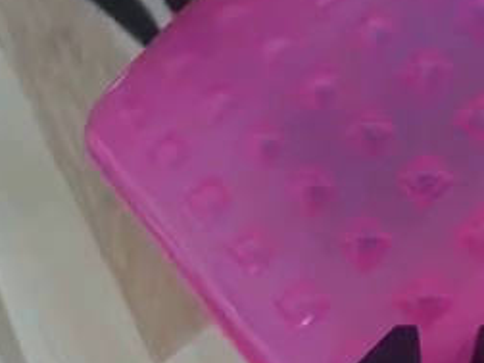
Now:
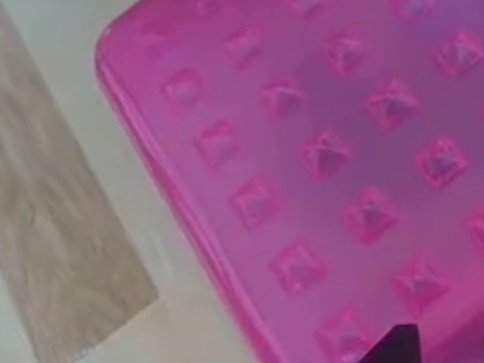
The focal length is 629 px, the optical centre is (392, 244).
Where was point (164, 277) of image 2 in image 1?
hidden
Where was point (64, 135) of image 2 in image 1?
hidden
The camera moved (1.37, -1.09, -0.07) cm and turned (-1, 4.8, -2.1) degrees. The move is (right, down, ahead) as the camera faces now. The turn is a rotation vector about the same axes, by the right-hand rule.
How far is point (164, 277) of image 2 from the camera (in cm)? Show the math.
Same point in image 1: hidden, so can't triangulate
Depth ~ 19.0 cm
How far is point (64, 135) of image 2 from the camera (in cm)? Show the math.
Same point in image 1: hidden, so can't triangulate
Depth ~ 21.2 cm
